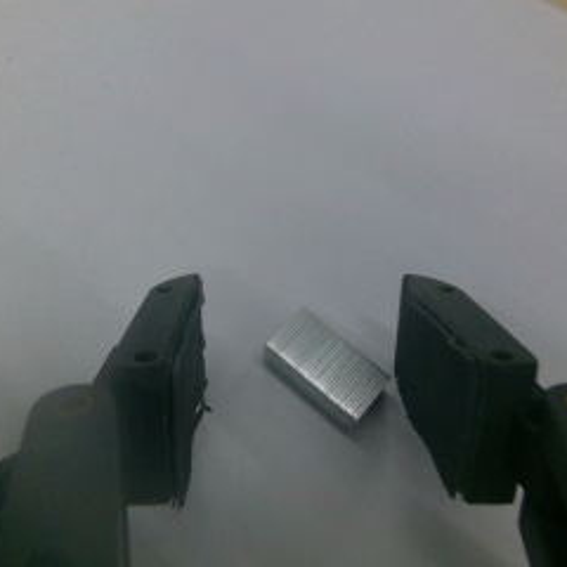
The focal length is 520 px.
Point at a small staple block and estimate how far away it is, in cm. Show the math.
Position in the image: (336, 376)
Endpoints: (280, 332), (370, 405)
Span in pixels = sqrt((370 - 280)^2 + (405 - 332)^2) = 116 px
Real span: about 2.4 cm
Depth = focal length * real span / span in pixels = 520 * 2.4 / 116 = 10.8 cm
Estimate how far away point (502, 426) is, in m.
0.066
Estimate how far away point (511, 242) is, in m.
0.128
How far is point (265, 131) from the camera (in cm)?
14.5
